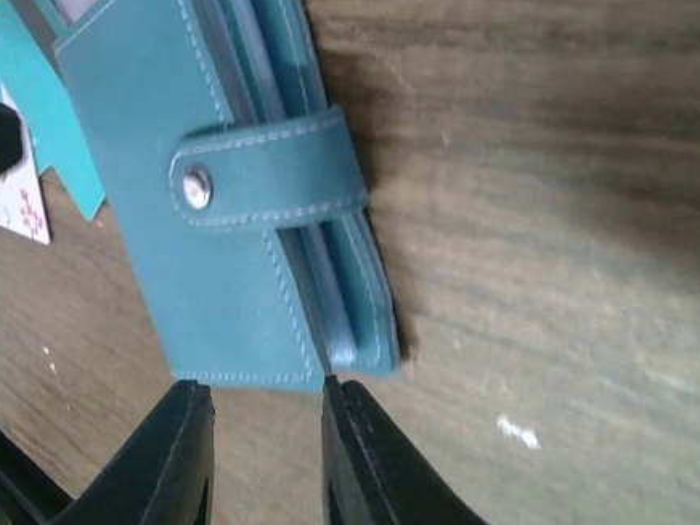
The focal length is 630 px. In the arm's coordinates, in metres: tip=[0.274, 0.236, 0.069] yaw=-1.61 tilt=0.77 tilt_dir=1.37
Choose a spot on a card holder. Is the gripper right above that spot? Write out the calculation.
Card holder: at (236, 195)
Where the gripper would land: (447, 295)
Gap right in the picture ≈ -0.038 m
Gap up in the picture ≈ 0.020 m
Picture right, in the arm's axes = (cos(yaw), sin(yaw)) = (cos(-1.61), sin(-1.61)) = (-0.039, -0.999)
Picture up, in the arm's axes = (-sin(yaw), cos(yaw)) = (0.999, -0.039)
Move = gap right × picture right + gap up × picture up = -0.038 × (-0.039, -0.999) + 0.020 × (0.999, -0.039) = (0.021, 0.037) m
Target = tip + move = (0.274, 0.236) + (0.021, 0.037) = (0.295, 0.273) m
Distance to move = √(0.021² + 0.037²) = 0.043 m
Lined up (within 0.02 m)? 0.043 ≥ 0.02, so no
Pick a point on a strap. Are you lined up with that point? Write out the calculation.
Strap: at (289, 174)
Where the gripper would land: (447, 295)
Gap right in the picture ≈ -0.026 m
Gap up in the picture ≈ 0.026 m
Picture right, in the arm's axes = (cos(yaw), sin(yaw)) = (cos(-1.61), sin(-1.61)) = (-0.039, -0.999)
Picture up, in the arm's axes = (-sin(yaw), cos(yaw)) = (0.999, -0.039)
Move = gap right × picture right + gap up × picture up = -0.026 × (-0.039, -0.999) + 0.026 × (0.999, -0.039) = (0.027, 0.025) m
Target = tip + move = (0.274, 0.236) + (0.027, 0.025) = (0.301, 0.261) m
Distance to move = √(0.027² + 0.025²) = 0.037 m
Lined up (within 0.02 m)? 0.037 ≥ 0.02, so no
